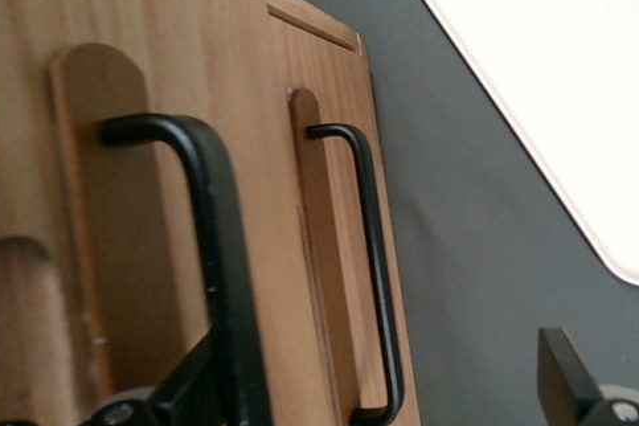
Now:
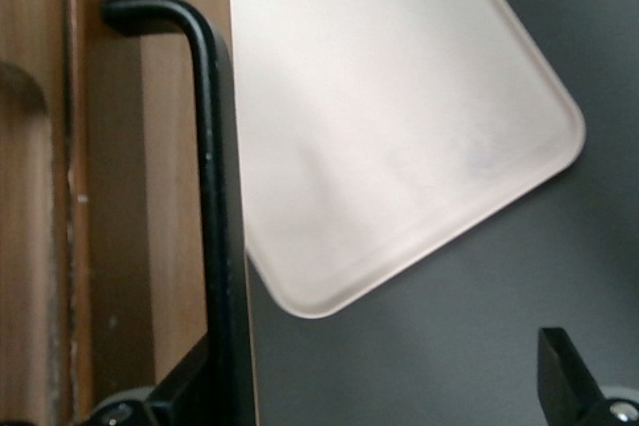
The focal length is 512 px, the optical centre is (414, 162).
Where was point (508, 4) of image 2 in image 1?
out of view
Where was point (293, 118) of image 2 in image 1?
[611, 71]
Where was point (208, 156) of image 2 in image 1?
moved
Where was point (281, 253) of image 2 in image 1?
[608, 218]
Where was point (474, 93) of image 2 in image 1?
out of view
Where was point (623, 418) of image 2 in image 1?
on the gripper
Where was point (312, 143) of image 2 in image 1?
[636, 97]
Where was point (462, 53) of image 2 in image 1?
out of view
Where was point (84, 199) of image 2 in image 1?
moved
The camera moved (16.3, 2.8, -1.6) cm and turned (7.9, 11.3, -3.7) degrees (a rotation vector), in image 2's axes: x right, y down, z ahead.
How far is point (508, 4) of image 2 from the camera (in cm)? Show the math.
Same point in image 1: out of view, so can't triangulate
Depth by eye ≈ 40.2 cm
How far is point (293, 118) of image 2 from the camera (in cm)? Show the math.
Same point in image 1: (611, 71)
Lens distortion: small
With the camera's turn undone = (611, 71) rotated by (-7.9, -11.3, 3.7) degrees = (503, 154)
Shift in x = 503 − 293 = 210 px
Pixels from centre = 503 − 414 = 89 px
Depth = (focal length × move right − pixels from centre × move ahead) / shift = (512 × 16.3 − 89 × (-1.6)) / 210 = (8345.6 − (-142.4)) / 210 = 8488 / 210 = 40.4 cm
